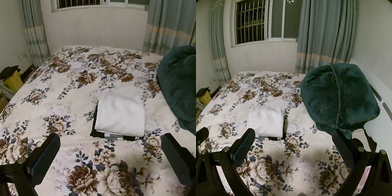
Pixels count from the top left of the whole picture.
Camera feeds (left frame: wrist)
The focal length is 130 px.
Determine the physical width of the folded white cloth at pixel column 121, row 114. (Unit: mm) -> roughly 249mm
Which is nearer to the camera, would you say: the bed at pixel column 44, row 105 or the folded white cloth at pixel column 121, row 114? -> the folded white cloth
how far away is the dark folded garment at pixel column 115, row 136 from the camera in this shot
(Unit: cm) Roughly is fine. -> roughly 66cm
